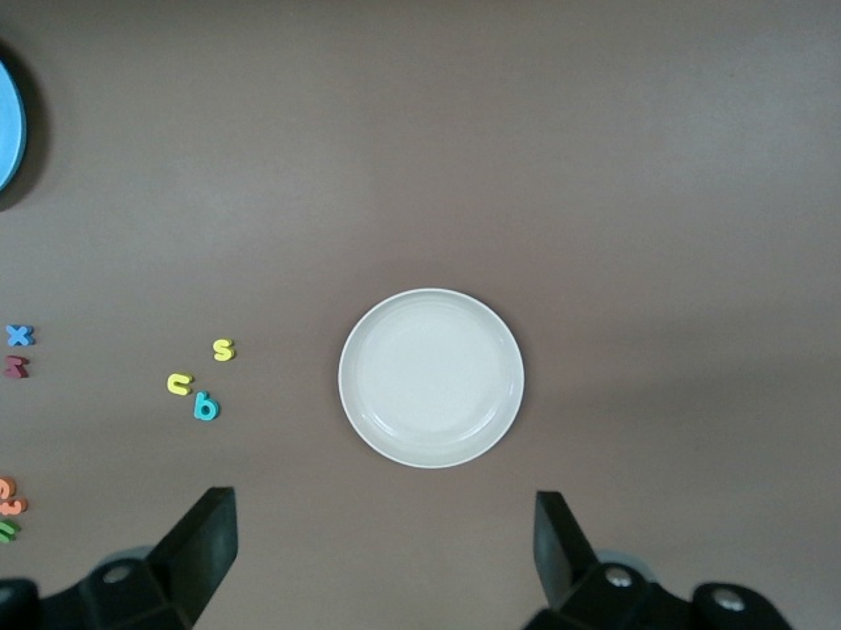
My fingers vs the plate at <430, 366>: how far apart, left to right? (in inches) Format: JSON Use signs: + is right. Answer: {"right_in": 0.9}
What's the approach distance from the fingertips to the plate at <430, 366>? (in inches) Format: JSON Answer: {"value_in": 15.6}
